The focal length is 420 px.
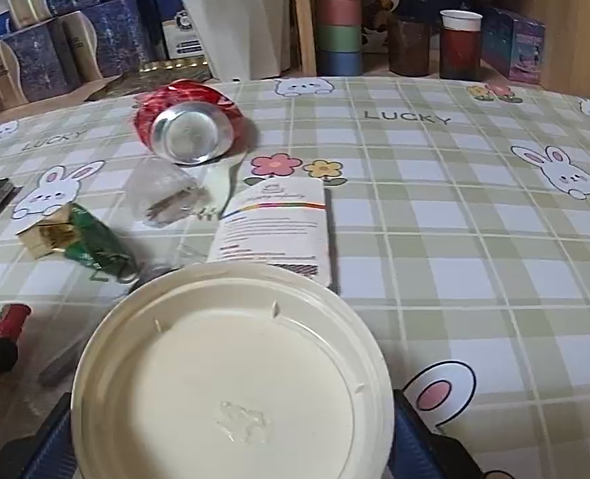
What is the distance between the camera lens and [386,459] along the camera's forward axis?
0.092 metres

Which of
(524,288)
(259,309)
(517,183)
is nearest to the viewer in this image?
(259,309)

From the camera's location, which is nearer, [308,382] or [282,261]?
[308,382]

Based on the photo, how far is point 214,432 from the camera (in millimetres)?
107

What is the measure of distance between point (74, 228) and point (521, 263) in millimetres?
277

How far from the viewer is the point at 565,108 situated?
471 mm

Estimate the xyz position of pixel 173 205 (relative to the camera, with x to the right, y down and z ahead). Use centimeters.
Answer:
(-8.3, -2.5, 28.3)

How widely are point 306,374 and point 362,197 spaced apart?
0.636 feet

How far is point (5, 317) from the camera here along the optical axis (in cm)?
19.3

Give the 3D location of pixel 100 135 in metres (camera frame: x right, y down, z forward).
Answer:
(-0.215, -0.124, 0.433)

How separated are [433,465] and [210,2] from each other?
59.2cm

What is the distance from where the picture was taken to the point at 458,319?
0.207 m

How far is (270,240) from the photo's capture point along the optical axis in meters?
0.241

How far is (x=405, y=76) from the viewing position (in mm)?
617

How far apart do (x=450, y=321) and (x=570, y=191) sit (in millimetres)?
206

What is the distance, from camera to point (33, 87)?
0.717 meters

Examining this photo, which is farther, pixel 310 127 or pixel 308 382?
pixel 310 127

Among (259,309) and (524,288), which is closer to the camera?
(259,309)

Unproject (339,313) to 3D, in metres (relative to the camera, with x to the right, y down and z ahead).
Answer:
(0.014, 0.022, 0.127)

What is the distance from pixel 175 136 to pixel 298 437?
0.268m

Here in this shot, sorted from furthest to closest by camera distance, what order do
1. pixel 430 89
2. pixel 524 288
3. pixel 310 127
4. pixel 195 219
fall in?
pixel 430 89, pixel 310 127, pixel 195 219, pixel 524 288

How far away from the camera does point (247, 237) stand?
0.244m

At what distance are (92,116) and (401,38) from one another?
46.5 cm
